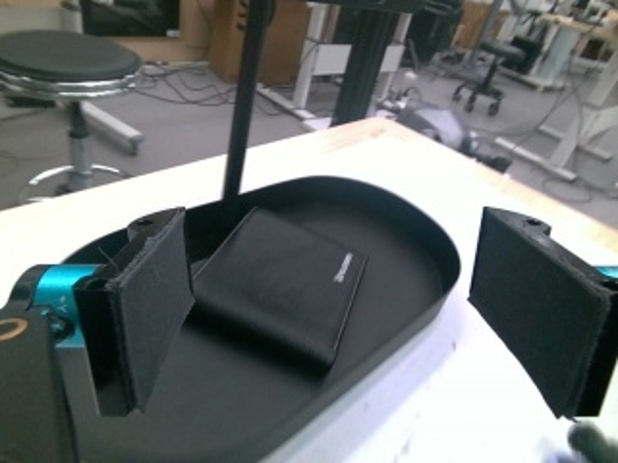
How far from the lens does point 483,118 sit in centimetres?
301.7

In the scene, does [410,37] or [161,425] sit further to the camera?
[410,37]

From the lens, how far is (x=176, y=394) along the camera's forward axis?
212 mm

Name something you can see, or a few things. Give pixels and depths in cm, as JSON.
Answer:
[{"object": "black wallet", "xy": [280, 284], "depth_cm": 26.9}]

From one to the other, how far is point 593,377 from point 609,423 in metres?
0.251

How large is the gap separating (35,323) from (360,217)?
33.0 cm

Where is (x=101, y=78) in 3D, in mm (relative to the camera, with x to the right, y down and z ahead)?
(-431, -319, 852)

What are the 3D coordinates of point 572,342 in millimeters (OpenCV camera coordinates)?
(46, 20, 75)

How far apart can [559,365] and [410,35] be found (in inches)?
157.41

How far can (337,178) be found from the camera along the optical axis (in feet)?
1.219

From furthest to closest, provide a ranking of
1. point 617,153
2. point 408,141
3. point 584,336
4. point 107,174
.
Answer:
point 617,153
point 107,174
point 408,141
point 584,336

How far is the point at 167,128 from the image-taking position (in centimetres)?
181.2

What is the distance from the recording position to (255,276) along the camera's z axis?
0.879 feet

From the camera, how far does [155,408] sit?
0.668 feet

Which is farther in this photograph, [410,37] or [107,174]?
[410,37]

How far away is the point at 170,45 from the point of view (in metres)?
2.450

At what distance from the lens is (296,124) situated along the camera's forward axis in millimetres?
2145

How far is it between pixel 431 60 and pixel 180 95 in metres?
2.589
